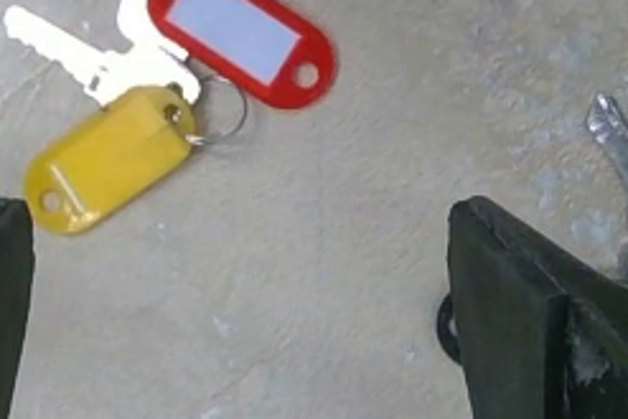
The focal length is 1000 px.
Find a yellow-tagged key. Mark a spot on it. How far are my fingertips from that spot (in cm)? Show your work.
Where the fingertips would meet: at (238, 218), depth ≈ 15.0 cm
Yellow-tagged key: at (130, 143), depth ≈ 24.0 cm
Ahead = object depth − fingertip depth = 24.0 − 15.0 = 9.0 cm
Right of the fingertips ≈ -2.6 cm
Down from the fingertips ≈ -0.8 cm
Distance = √(ahead² + right² + down²) = √(9.0² + (-2.6)² + (-0.8)²) = 9.4 cm
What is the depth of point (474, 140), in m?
0.23
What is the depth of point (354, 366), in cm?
23.8
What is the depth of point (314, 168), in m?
0.24
